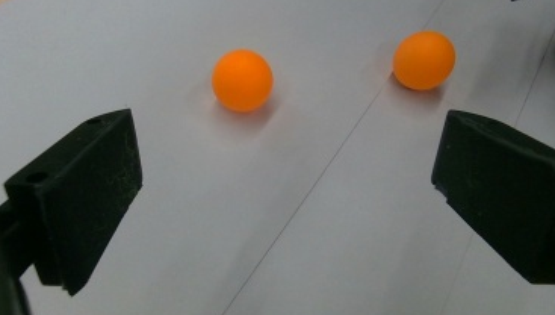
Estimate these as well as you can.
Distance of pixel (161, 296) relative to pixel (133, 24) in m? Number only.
0.209

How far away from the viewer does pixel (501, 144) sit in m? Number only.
0.074

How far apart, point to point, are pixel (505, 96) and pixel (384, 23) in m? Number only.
0.111

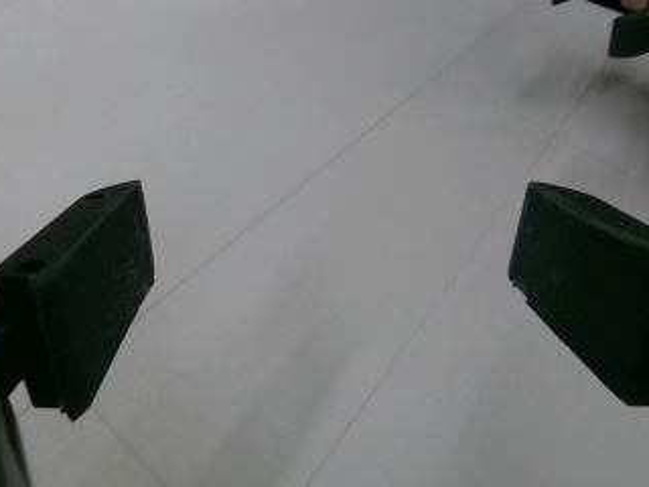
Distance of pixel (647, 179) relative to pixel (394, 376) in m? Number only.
0.234

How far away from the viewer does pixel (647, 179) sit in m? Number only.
0.295

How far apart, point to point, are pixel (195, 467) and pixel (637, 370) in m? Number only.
0.134

